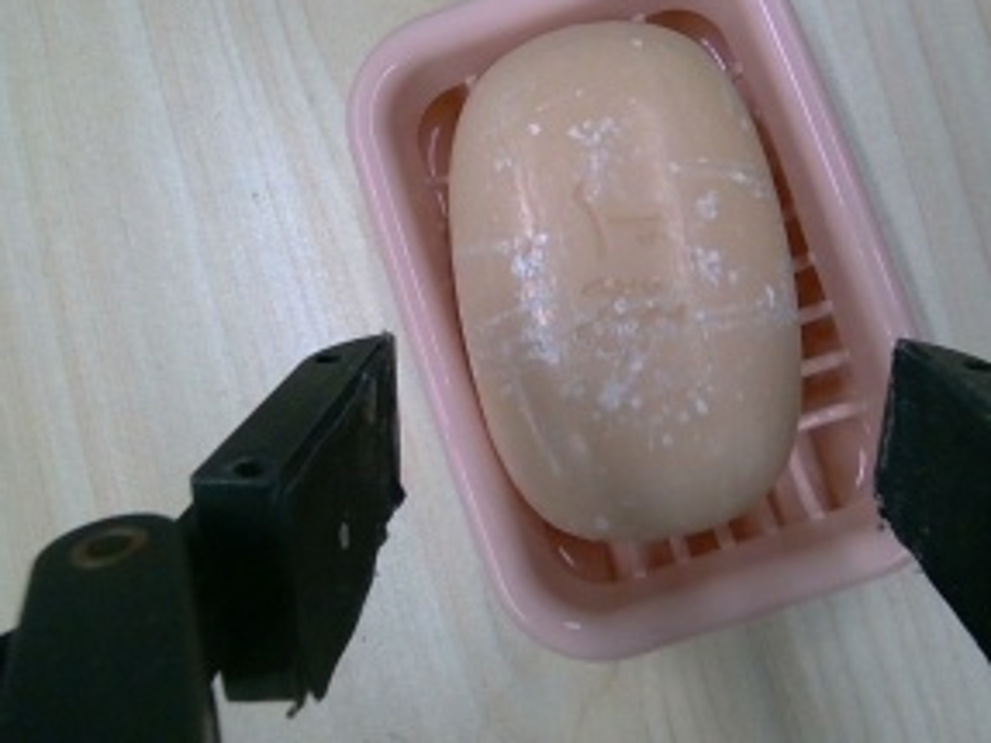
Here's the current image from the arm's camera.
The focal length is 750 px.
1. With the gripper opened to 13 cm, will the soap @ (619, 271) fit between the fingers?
Yes
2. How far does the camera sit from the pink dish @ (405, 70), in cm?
13.9 cm
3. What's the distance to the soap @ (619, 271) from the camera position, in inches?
4.8 in
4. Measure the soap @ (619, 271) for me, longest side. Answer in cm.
9.0 cm
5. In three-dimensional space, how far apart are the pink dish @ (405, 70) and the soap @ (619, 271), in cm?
5.7 cm
